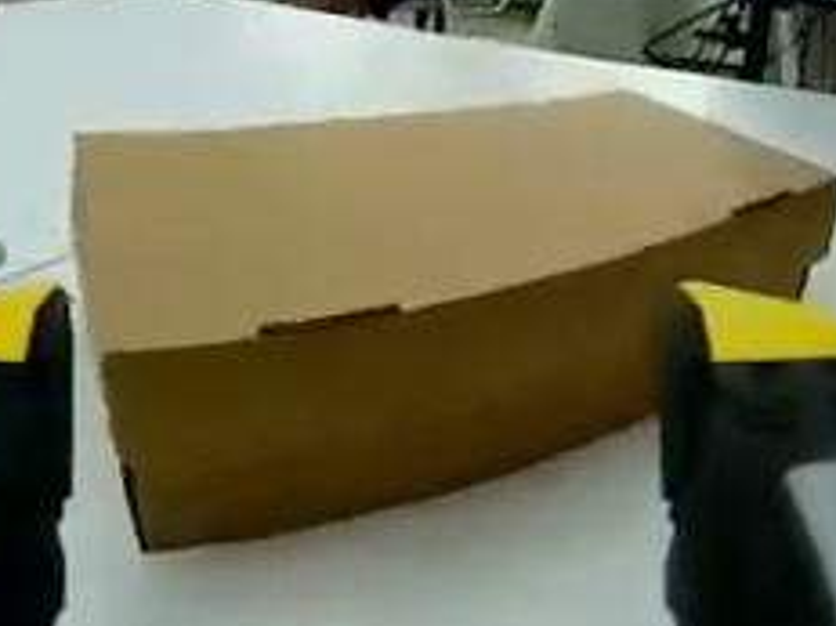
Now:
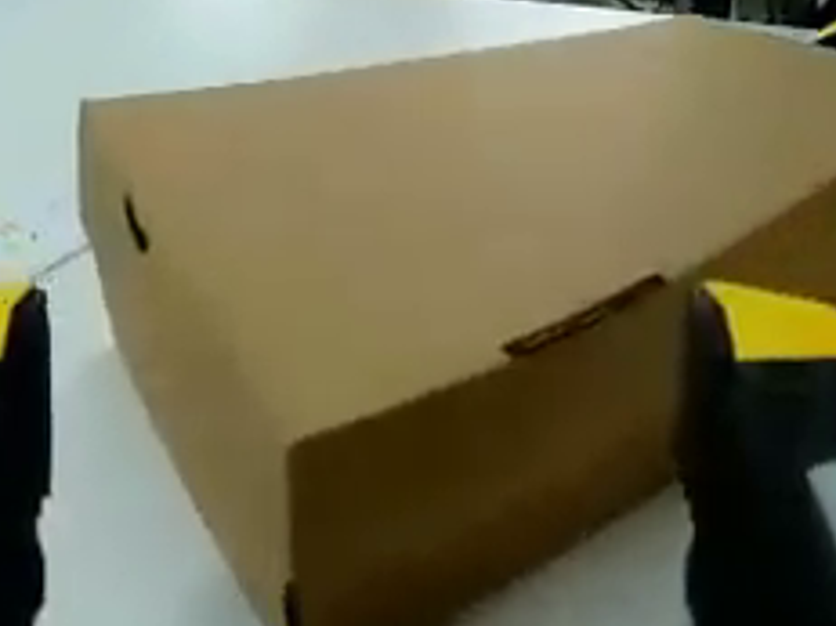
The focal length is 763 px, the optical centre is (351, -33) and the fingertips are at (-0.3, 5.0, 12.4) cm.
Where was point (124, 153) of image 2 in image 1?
[97, 174]
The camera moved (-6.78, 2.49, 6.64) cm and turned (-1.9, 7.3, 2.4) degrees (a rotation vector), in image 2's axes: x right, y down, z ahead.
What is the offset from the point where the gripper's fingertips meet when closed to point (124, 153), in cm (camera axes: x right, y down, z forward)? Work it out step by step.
In image 1: (97, 174)
Lens distortion: too large to triangulate
Depth: about 18.8 cm
Right of the camera: about -5.9 cm
Down from the camera: about 4.9 cm
Offset = (right, down, depth) - fingertips = (-5.9, 4.9, 18.8) - (-0.3, 5.0, 12.4) = (-5.6, -0.1, 6.4) cm
Between the fingers? no
